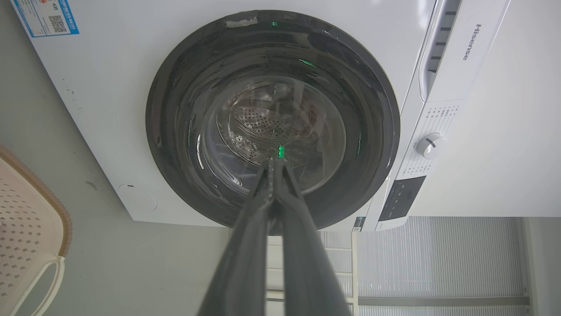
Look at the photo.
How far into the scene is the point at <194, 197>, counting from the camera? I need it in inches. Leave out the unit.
19.9
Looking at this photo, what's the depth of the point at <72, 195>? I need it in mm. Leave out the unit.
496
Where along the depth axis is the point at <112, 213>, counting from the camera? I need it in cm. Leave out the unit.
61.8
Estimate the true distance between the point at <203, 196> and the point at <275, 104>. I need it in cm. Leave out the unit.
27.2
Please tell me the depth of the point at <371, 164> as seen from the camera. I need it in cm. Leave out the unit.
43.2
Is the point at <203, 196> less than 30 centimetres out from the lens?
Nope.
